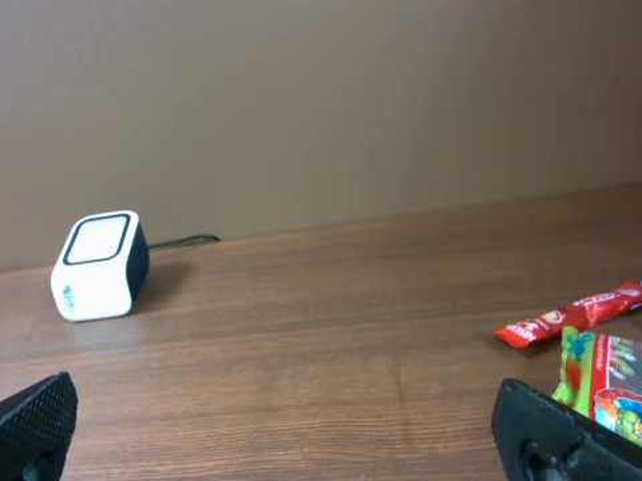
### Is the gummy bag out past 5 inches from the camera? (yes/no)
yes

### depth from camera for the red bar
That's 15.1 inches.

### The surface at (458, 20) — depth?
Looks like 20.9 inches.

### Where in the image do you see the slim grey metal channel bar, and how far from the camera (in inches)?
I can't spot any slim grey metal channel bar.

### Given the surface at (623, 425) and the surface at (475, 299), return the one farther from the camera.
The surface at (475, 299), it's more distant.

